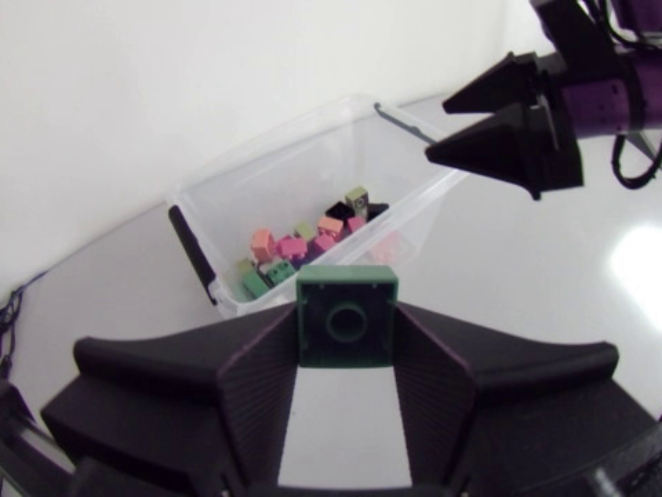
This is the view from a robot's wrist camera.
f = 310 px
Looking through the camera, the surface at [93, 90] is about 13 inches away.
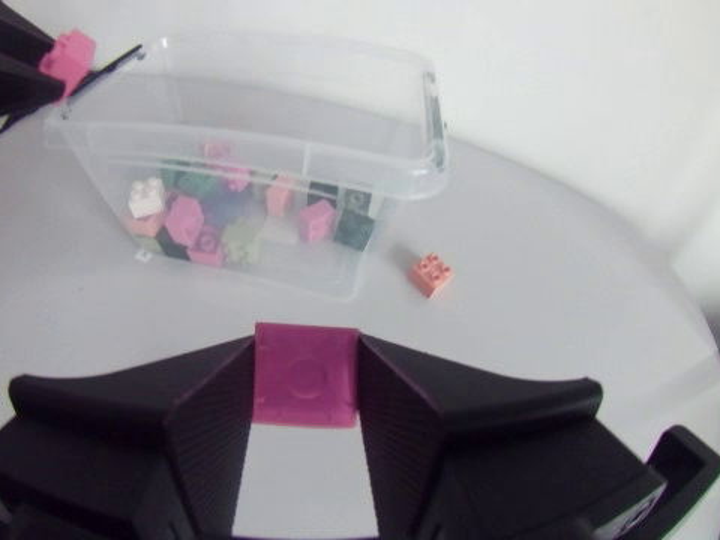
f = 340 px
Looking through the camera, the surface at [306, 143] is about 6 inches away.
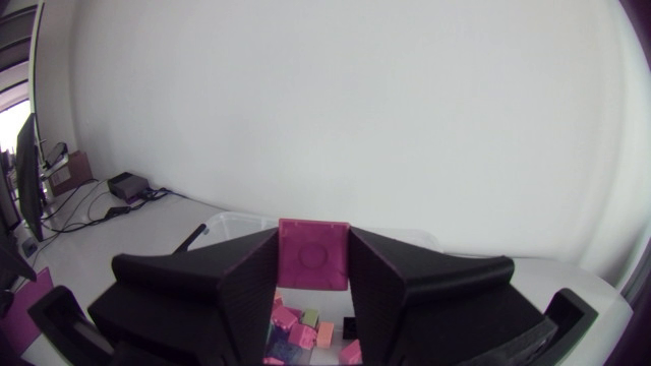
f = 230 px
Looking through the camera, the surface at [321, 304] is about 12 inches away.
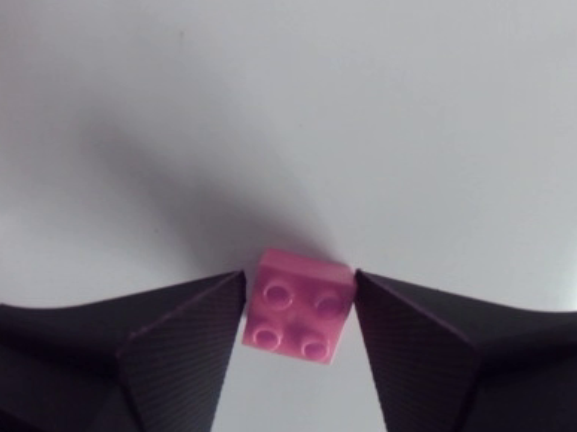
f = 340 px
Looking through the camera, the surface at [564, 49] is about 4 inches away.
